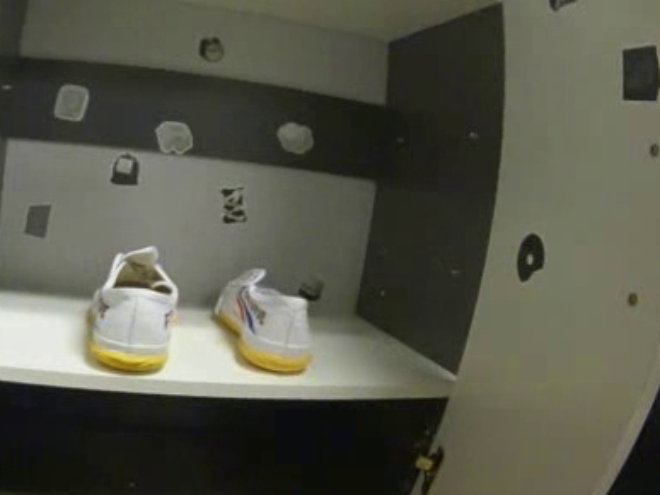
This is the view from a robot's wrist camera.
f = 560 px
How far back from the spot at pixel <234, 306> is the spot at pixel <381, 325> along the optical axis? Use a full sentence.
In this image, the spot at pixel <381, 325> is behind the spot at pixel <234, 306> by roughly 13.2 cm.
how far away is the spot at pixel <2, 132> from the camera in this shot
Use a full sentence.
The camera sees the spot at pixel <2, 132> at a depth of 55.1 cm.
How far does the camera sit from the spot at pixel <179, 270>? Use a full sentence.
The spot at pixel <179, 270> appears at a camera distance of 69.6 cm.
